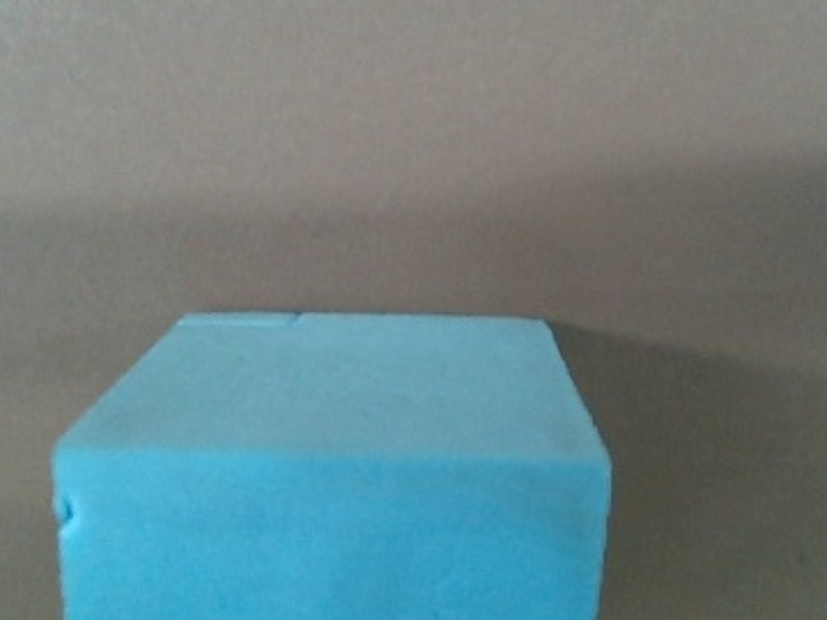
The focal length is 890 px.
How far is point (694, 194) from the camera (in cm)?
14.4
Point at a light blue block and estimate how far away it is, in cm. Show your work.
Pixel: (315, 504)
Opposite edges: (58, 508), (607, 508)
Apparent span = 607 - 58 = 549 px
Physical span: about 6.1 cm
Distance from the camera = focal length * physical span / apparent span = 890 * 6.1 / 549 = 9.9 cm
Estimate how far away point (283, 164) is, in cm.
14.4
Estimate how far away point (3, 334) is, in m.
0.153
